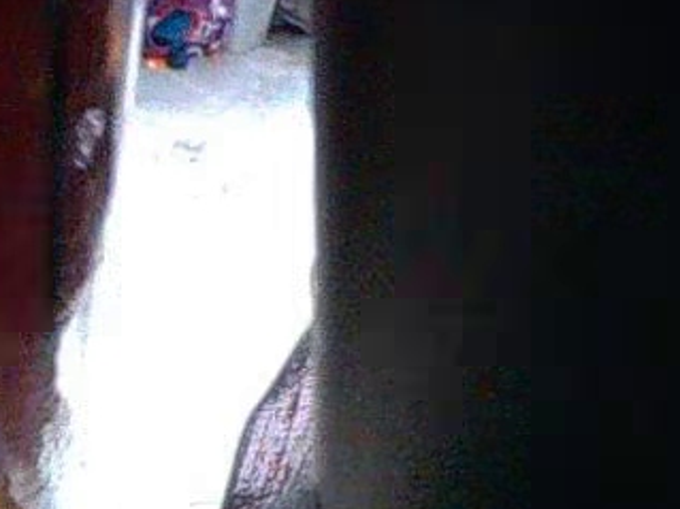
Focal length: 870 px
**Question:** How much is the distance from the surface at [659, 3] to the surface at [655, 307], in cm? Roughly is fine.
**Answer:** Roughly 2 centimetres in a straight line.

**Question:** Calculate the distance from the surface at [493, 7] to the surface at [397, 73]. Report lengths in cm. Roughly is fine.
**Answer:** I get 1 centimetre.

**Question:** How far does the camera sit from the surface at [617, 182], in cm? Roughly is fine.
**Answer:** Roughly 6 centimetres from the viewpoint.

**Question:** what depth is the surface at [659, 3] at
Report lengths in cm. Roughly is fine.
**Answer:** Approximately 6 centimetres.

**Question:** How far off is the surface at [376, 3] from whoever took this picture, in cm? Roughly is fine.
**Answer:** Depth: 6 centimetres.

